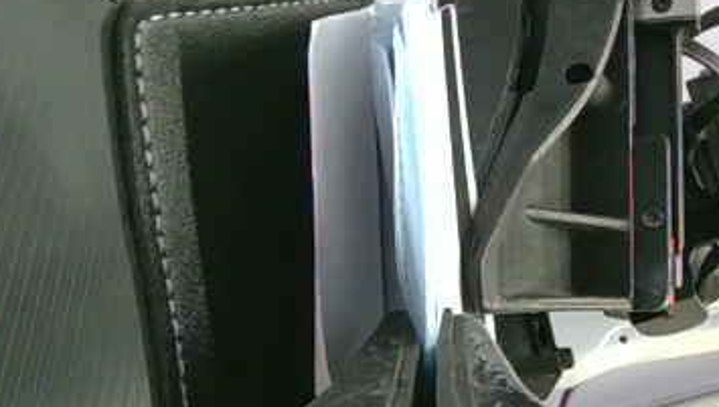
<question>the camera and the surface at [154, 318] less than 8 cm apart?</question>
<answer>No</answer>
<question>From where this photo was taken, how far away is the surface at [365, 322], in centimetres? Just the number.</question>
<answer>13.4</answer>
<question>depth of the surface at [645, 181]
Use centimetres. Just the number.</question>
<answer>23.9</answer>
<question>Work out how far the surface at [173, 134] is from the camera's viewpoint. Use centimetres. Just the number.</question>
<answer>12.8</answer>
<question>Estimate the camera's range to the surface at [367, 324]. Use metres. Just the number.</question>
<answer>0.135</answer>
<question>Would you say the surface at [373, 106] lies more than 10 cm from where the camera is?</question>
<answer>Yes</answer>
